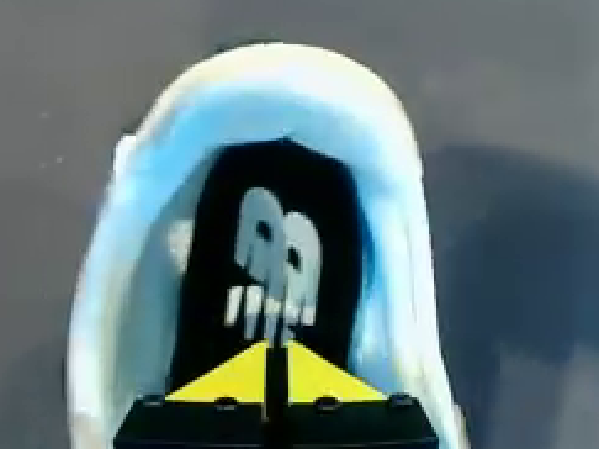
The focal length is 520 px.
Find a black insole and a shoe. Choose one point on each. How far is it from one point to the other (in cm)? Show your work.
Black insole: pixel (274, 275), depth ≈ 11.5 cm
Shoe: pixel (262, 215), depth ≈ 11.3 cm
Difference in the image plane ≈ 1.4 cm
Depth difference = 11.5 − 11.3 = 0.2 cm
Straight-line distance = √(difference in the image plane² + depth difference²) = √(1.4² + 0.2²) = 1.4 cm
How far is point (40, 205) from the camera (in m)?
0.186
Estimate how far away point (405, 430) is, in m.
0.074
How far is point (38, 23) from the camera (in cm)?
19.8
